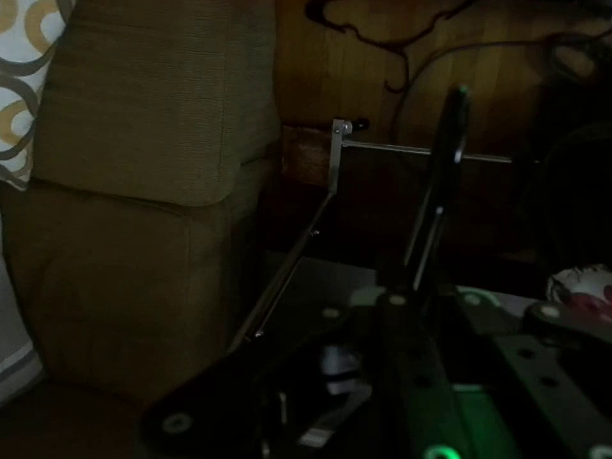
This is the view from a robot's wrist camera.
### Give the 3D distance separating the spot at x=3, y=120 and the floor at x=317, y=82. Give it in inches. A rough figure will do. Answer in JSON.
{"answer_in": 27}

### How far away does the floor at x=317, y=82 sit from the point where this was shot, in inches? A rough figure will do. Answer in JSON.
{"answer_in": 46}

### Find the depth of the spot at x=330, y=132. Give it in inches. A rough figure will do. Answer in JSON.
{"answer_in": 47}

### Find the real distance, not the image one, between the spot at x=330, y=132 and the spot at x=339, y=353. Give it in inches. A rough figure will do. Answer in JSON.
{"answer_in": 44}

